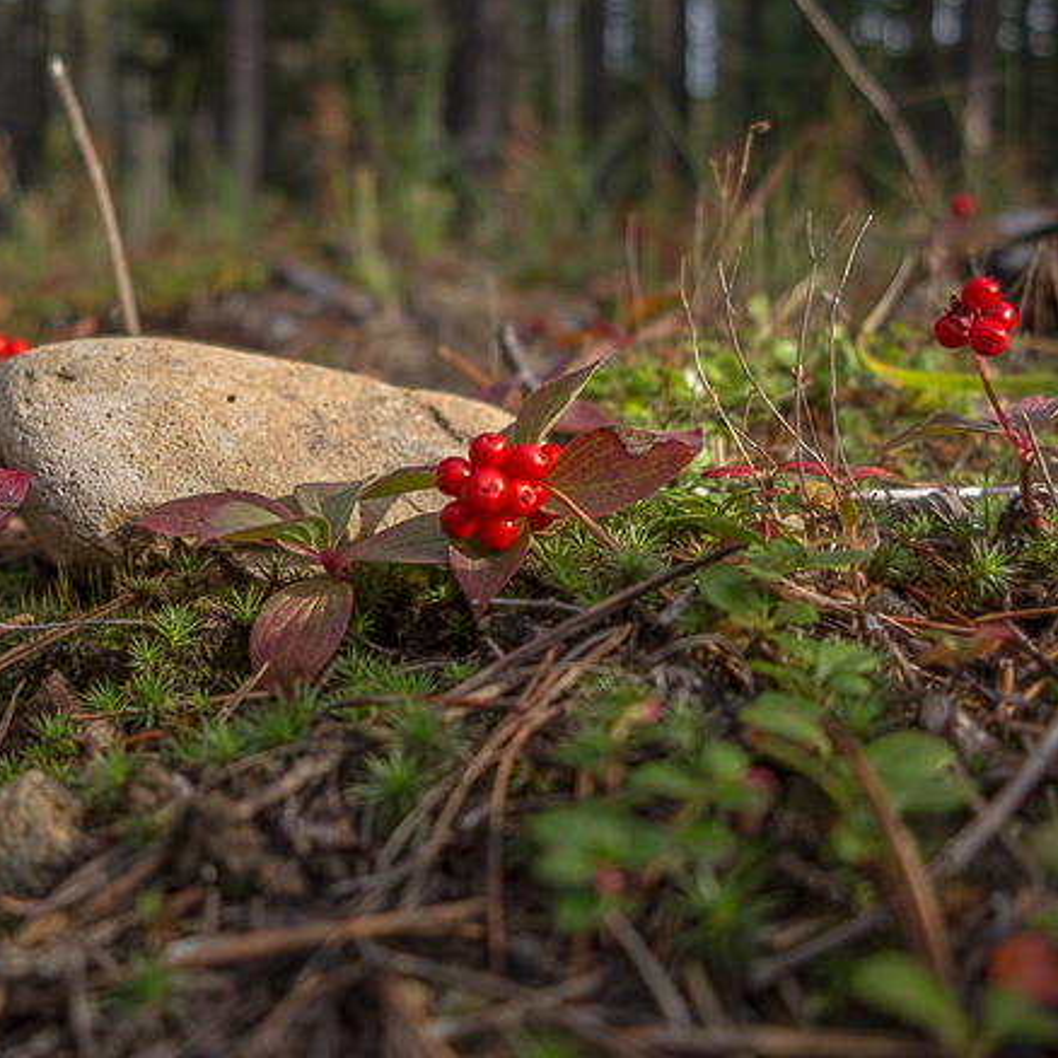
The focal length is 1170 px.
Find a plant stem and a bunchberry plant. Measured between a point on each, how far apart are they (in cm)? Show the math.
Plant stem: pixel (1018, 445), depth ≈ 26.9 cm
Bunchberry plant: pixel (431, 537), depth ≈ 27.3 cm
Difference across the image ≈ 13.6 cm
Depth difference = 27.3 - 26.9 = 0.4 cm
Total distance = sqrt(difference across the image^2 + depth difference^2) = sqrt(13.6^2 + 0.4^2) = 13.6 cm
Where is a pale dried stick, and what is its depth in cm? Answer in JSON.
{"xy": [100, 194], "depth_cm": 42.5}
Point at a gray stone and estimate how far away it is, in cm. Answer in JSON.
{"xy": [192, 431], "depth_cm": 32.5}
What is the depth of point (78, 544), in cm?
31.2
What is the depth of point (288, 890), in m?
0.219
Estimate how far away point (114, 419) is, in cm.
32.2
